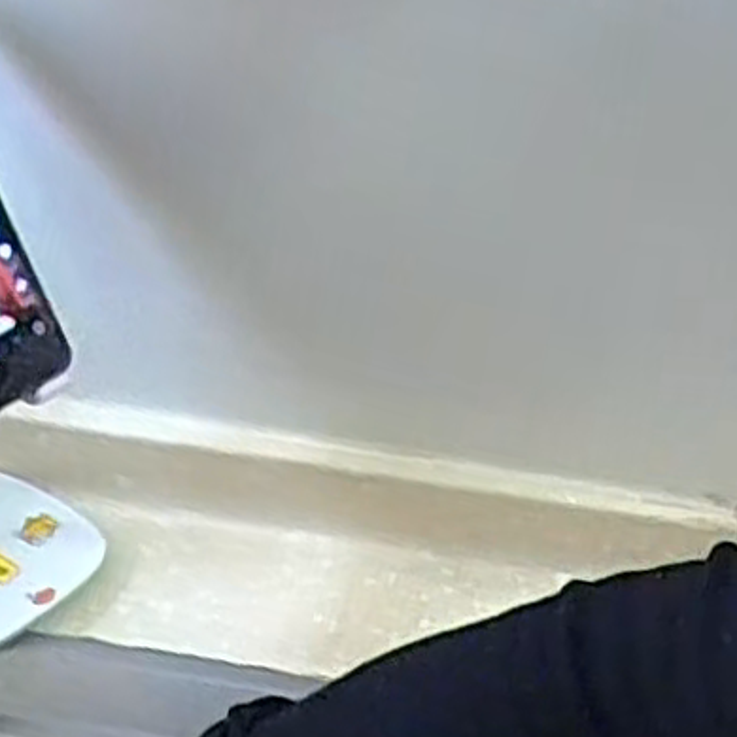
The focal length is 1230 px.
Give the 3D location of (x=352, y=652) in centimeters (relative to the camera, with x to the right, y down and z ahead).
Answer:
(-0.7, 12.8, 54.2)

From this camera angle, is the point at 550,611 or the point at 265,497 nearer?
the point at 550,611

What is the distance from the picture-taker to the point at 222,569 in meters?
0.580

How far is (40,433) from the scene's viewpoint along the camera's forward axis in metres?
0.582

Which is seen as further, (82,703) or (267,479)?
(267,479)

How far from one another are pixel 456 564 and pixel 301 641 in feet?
0.276

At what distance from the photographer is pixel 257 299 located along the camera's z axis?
60.0cm

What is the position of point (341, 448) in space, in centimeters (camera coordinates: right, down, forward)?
(-1.3, 3.8, 57.1)

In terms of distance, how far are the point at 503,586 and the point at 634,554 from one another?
0.061 m

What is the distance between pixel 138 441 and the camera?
0.578 m

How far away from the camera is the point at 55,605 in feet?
1.763

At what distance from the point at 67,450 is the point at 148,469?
41 millimetres

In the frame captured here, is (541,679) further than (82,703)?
No

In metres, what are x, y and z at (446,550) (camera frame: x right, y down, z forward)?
(0.037, 0.086, 0.576)

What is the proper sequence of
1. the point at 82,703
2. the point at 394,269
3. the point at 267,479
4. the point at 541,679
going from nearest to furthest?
the point at 541,679 < the point at 82,703 < the point at 267,479 < the point at 394,269

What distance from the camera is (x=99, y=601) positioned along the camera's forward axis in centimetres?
55.2

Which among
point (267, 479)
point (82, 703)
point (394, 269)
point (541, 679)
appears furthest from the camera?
point (394, 269)

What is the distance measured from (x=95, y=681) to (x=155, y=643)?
3.1 cm

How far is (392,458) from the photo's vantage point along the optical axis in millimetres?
565

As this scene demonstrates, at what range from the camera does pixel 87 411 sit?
22.91 inches

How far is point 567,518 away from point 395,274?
265mm

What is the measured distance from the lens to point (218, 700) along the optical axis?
0.515m

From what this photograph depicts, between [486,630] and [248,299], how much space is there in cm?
27.9
